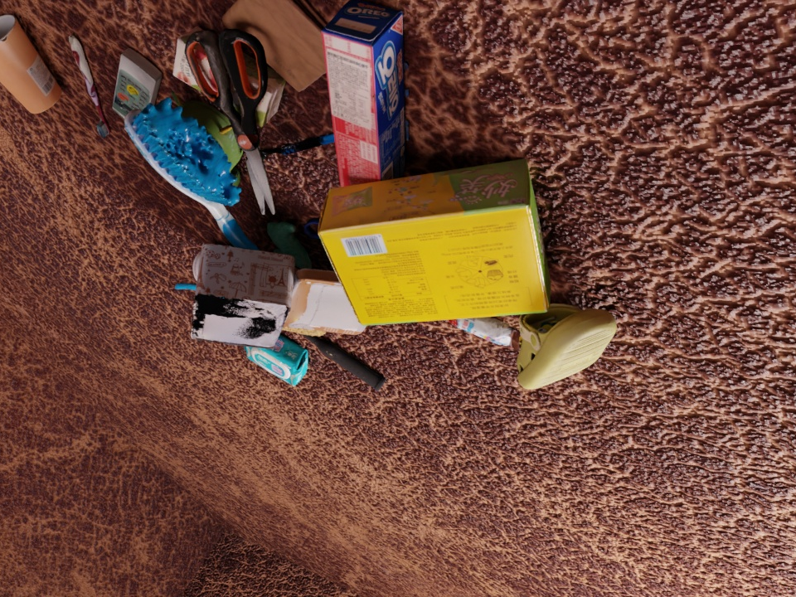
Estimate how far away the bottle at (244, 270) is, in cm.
118.4
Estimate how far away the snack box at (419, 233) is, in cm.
79.4
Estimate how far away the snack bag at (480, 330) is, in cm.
96.5
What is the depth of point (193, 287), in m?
1.17
